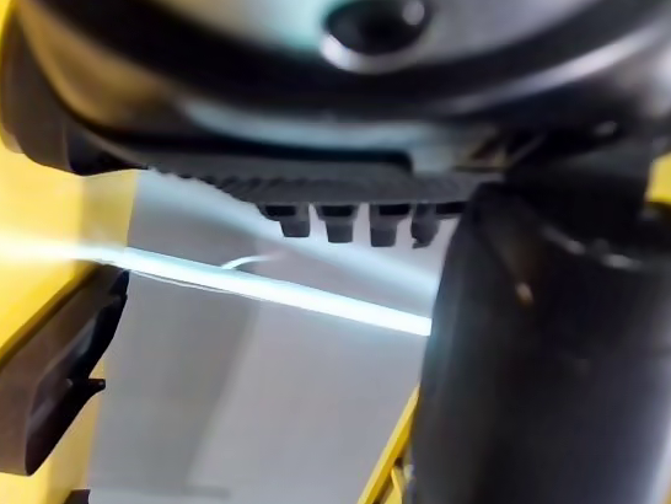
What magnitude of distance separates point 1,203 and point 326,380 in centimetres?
70.0

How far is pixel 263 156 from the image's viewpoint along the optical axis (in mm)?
60

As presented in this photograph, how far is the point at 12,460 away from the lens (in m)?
0.305

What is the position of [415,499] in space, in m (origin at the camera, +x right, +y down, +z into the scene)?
(0.015, 0.047, 0.065)

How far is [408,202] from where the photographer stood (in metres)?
0.077

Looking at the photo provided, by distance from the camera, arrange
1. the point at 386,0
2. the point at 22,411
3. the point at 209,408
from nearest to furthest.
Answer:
the point at 386,0
the point at 22,411
the point at 209,408

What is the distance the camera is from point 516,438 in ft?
0.156

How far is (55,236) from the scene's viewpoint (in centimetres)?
36.4

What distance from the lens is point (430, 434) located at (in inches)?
2.30

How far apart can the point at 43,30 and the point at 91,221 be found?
0.464 metres

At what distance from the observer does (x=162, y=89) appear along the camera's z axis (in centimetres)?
5.0

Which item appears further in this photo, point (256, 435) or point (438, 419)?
point (256, 435)

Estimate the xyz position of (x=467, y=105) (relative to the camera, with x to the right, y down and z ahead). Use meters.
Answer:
(0.017, -0.019, 0.048)

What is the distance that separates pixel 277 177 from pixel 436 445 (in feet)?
0.173

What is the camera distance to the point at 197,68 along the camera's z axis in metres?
0.048

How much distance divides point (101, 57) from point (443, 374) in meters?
0.063

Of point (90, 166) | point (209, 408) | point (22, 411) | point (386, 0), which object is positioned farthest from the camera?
point (209, 408)

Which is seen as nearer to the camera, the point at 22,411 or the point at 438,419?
the point at 438,419

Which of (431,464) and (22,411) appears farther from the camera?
(22,411)

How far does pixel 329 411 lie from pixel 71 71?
91.8 cm

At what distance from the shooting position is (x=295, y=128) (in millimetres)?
56

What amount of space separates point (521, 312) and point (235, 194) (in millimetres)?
53

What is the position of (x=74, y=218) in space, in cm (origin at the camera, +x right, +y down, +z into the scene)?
(-26.7, -3.3, 39.4)
